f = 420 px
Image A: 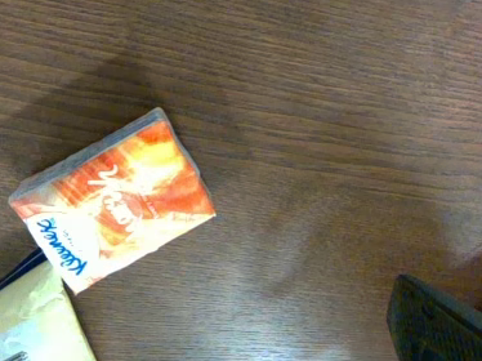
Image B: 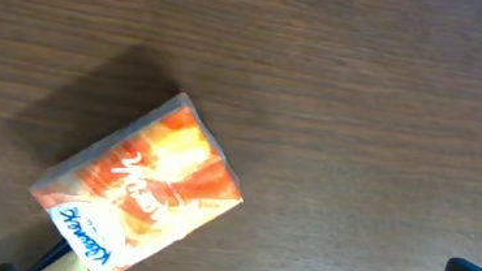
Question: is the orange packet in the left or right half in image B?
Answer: Left

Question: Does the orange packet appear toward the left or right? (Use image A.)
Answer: Left

